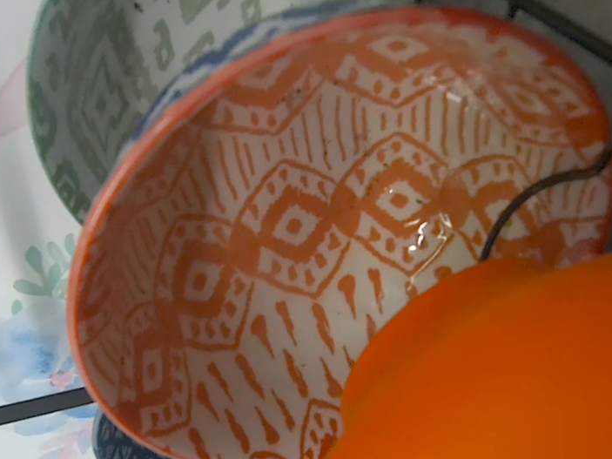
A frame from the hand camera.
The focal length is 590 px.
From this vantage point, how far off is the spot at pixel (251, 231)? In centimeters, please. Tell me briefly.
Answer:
The spot at pixel (251, 231) lies at roughly 16.2 centimeters from the camera.
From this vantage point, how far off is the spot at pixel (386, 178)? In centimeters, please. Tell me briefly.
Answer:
The spot at pixel (386, 178) lies at roughly 16.6 centimeters from the camera.
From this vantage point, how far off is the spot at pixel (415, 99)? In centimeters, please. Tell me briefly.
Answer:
The spot at pixel (415, 99) lies at roughly 14.6 centimeters from the camera.
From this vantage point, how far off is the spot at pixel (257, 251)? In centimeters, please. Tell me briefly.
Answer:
The spot at pixel (257, 251) lies at roughly 16.5 centimeters from the camera.
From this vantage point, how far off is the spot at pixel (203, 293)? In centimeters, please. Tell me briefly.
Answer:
The spot at pixel (203, 293) lies at roughly 15.5 centimeters from the camera.
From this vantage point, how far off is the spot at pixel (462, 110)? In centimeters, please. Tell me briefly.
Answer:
The spot at pixel (462, 110) lies at roughly 14.3 centimeters from the camera.
